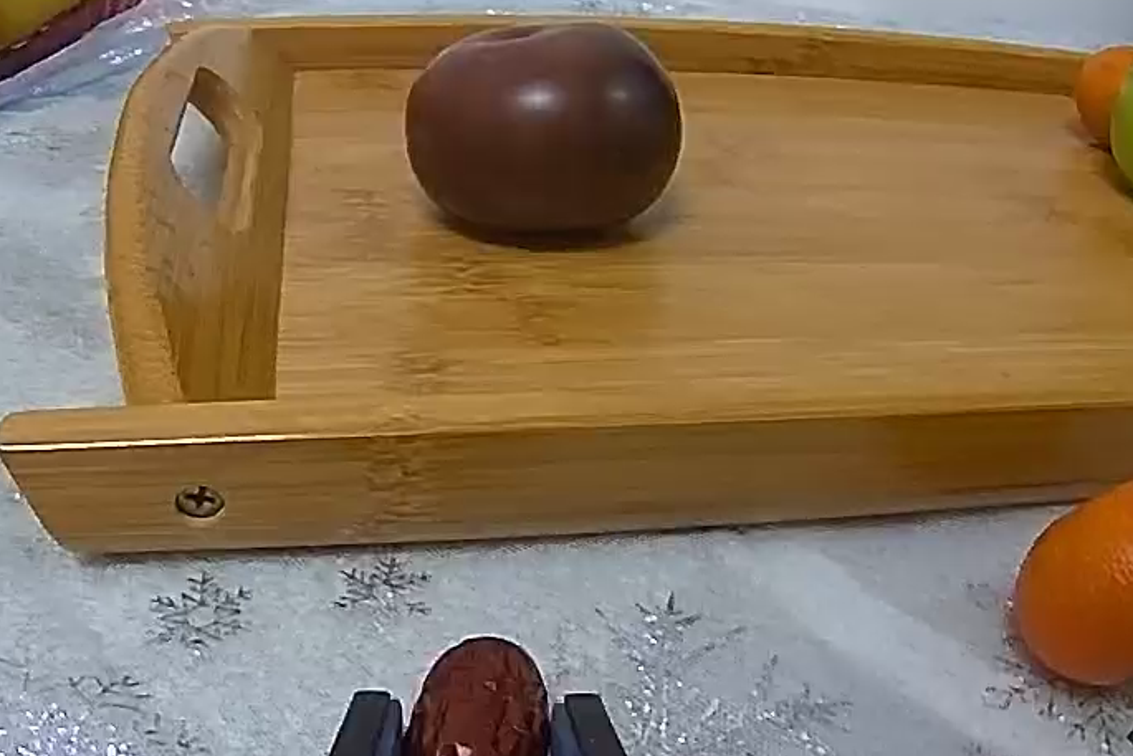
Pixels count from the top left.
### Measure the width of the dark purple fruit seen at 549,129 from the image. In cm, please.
Somewhere near 6.4 centimetres.

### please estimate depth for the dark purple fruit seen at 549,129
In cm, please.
27.2 centimetres, roughly.

